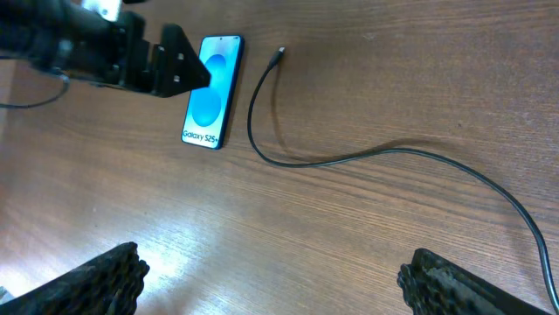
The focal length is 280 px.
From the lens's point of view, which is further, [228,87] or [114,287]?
[228,87]

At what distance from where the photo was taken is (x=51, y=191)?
0.595 metres

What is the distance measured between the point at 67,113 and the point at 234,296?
1.757ft

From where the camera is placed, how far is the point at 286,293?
12.68 inches

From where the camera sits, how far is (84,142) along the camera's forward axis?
55.6cm

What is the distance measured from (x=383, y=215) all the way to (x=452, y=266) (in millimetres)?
217

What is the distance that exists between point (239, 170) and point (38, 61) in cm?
22.4

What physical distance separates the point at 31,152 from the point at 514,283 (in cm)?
89.2

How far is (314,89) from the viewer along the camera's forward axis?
332mm

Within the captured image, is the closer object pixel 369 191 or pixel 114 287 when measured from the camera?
pixel 114 287

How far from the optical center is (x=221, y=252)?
1.213 feet

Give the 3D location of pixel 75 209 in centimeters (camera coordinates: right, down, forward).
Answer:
(-39.1, 10.3, 54.5)

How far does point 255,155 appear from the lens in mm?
361

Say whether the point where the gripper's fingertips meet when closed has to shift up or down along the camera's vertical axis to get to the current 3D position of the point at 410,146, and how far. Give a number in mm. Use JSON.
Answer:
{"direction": "up", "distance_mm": 45}

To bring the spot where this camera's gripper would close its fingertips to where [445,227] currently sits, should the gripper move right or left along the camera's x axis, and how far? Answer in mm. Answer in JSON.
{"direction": "right", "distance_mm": 154}

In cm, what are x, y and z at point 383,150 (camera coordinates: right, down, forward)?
(10.8, -0.7, 28.8)

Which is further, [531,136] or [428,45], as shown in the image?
[428,45]

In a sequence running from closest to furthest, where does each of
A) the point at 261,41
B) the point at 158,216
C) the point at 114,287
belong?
1. the point at 114,287
2. the point at 261,41
3. the point at 158,216

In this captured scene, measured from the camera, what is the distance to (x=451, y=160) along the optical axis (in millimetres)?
242

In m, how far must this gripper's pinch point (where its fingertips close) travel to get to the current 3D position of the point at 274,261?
0.254

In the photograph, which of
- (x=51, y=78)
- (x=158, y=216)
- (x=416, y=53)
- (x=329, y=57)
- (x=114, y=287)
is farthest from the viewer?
(x=51, y=78)

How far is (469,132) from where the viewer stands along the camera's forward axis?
10.02 inches

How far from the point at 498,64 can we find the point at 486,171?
97 mm

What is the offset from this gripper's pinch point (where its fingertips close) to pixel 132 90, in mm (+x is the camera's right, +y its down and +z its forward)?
(-131, -95, 161)

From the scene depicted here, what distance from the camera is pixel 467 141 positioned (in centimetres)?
25.5

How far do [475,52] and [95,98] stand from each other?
0.617m

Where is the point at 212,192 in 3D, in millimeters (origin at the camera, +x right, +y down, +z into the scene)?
(-88, 50, 388)
